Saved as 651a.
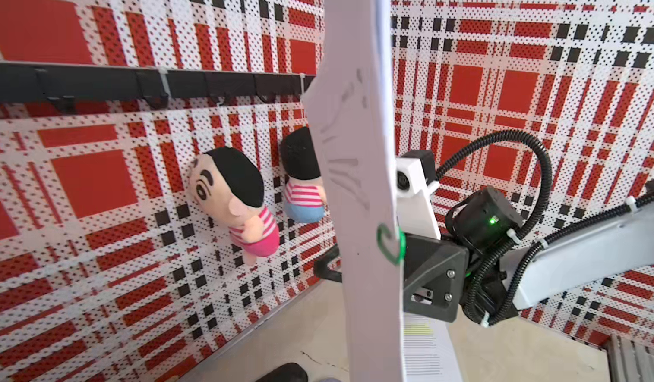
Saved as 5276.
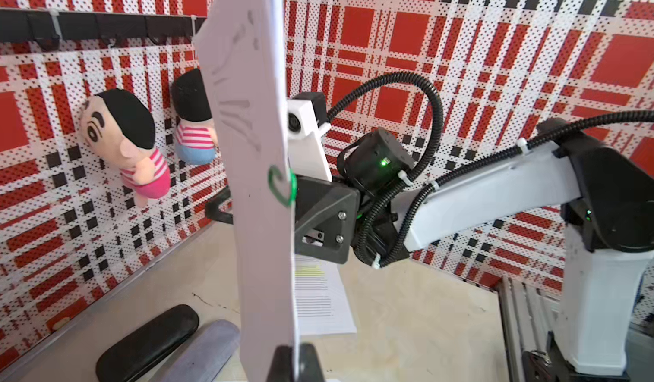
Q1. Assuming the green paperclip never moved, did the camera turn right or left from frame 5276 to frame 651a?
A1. Left

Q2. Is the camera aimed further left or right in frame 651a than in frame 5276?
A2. Left

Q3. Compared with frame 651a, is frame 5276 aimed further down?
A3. Yes

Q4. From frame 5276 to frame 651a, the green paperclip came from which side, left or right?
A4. Left

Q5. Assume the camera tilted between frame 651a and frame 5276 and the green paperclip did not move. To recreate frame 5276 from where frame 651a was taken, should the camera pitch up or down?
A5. Down

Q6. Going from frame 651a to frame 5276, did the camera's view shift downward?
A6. Yes

